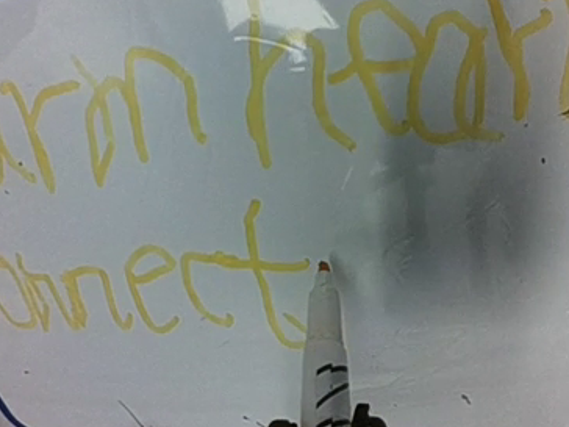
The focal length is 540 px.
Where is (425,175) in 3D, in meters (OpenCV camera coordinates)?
(0.039, -0.010, 0.144)

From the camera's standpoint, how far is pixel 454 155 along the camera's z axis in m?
0.14

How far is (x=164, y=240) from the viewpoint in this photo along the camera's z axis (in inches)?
6.75

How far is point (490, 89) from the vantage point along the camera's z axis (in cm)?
12.9

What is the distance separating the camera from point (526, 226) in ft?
0.48

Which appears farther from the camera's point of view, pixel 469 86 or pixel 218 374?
pixel 218 374

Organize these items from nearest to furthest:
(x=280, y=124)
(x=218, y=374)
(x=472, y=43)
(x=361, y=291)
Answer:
(x=472, y=43) → (x=280, y=124) → (x=361, y=291) → (x=218, y=374)

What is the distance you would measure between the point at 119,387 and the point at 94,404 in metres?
0.02

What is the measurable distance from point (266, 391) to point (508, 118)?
13.1 cm

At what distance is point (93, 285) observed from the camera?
0.618 ft

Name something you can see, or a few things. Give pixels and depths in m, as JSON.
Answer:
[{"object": "marker", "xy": [322, 360], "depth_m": 0.111}]

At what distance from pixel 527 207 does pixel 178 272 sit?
0.366 feet

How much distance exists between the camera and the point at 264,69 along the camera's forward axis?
13.8 centimetres

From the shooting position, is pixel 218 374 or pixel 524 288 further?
pixel 218 374

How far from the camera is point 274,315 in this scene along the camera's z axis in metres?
0.18

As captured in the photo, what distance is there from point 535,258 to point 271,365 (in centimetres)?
9.8

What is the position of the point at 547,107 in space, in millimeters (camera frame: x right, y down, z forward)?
(69, -27, 127)

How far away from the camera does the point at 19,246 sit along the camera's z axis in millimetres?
187
